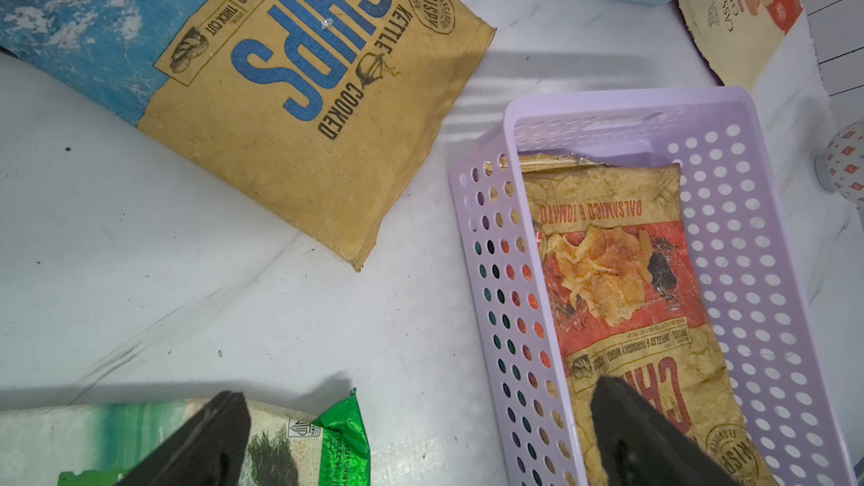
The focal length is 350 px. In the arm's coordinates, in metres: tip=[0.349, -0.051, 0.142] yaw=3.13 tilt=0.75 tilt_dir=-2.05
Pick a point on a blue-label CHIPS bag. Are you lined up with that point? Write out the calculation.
Blue-label CHIPS bag: at (246, 19)
Going straight down, the gripper lands at: (319, 335)
Error right in the image ≈ -0.052 m
Error up in the image ≈ 0.165 m
Image right, in the arm's axes = (cos(yaw), sin(yaw)) = (cos(3.13), sin(3.13)) = (-1.000, 0.012)
Image up, in the arm's axes = (-sin(yaw), cos(yaw)) = (-0.012, -1.000)
Move = error right * image right + error up * image up = -0.052 * (-1.000, 0.012) + 0.165 * (-0.012, -1.000) = (0.050, -0.166) m
New position = tip + move = (0.349, -0.051) + (0.050, -0.166) = (0.399, -0.217) m
Distance to move = sqrt(0.050^2 + (-0.166)^2) = 0.173 m
Lined up (within 0.02 m)? 0.173 >= 0.02, so no
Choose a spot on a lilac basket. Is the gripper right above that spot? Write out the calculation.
Lilac basket: at (698, 130)
Going straight down, the gripper lands at: (319, 335)
Error right in the image ≈ 0.312 m
Error up in the image ≈ 0.149 m
Image right, in the arm's axes = (cos(yaw), sin(yaw)) = (cos(3.13), sin(3.13)) = (-1.000, 0.012)
Image up, in the arm's axes = (-sin(yaw), cos(yaw)) = (-0.012, -1.000)
Move = error right * image right + error up * image up = 0.312 * (-1.000, 0.012) + 0.149 * (-0.012, -1.000) = (-0.314, -0.145) m
New position = tip + move = (0.349, -0.051) + (-0.314, -0.145) = (0.035, -0.196) m
Distance to move = sqrt((-0.314)^2 + (-0.145)^2) = 0.346 m
Lined up (within 0.02 m)? 0.346 >= 0.02, so no
